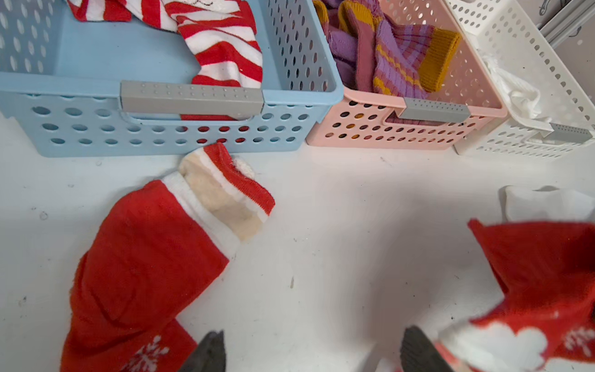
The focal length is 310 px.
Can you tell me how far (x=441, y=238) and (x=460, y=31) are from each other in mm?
239

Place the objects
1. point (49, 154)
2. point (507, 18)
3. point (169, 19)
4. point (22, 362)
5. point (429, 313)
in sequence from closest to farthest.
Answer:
point (22, 362)
point (49, 154)
point (429, 313)
point (169, 19)
point (507, 18)

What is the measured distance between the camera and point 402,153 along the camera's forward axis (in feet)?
1.143

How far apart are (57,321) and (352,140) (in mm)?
253

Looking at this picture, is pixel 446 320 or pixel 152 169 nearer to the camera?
pixel 152 169

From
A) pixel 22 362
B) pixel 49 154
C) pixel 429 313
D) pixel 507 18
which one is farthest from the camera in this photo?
pixel 507 18

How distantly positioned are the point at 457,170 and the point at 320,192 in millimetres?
195

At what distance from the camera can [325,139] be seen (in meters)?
0.294

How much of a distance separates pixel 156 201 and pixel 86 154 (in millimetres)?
60

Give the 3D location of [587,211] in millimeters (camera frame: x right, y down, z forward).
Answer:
(396, 32, 404)

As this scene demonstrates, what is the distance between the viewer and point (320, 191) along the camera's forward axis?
285 millimetres

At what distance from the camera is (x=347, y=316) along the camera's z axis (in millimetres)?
242

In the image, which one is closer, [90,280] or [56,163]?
[90,280]

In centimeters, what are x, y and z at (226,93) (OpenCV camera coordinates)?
(-4.3, -5.4, 18.8)

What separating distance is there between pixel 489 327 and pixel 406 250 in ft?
0.453

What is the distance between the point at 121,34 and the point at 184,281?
0.728 feet

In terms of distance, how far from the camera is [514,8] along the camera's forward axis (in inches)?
19.59

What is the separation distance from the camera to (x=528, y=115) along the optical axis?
1.481 feet

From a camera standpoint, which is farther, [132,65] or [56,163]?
[132,65]

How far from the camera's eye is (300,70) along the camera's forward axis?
279 millimetres

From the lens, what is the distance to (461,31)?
360 millimetres

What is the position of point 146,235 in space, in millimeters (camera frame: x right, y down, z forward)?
(-97, 29, 205)

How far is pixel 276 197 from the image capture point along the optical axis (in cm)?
26.7
